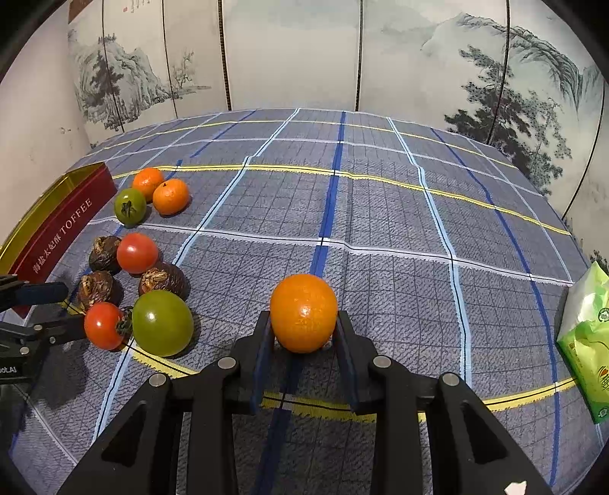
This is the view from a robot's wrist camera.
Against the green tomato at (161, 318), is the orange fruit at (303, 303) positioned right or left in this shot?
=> right
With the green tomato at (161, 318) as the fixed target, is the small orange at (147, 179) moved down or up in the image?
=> down
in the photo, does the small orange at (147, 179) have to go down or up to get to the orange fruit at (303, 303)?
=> down
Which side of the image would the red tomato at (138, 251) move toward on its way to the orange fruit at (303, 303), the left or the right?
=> right
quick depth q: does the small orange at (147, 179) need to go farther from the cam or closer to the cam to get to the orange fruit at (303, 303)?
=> closer
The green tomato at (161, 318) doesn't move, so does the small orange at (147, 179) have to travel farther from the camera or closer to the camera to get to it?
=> closer
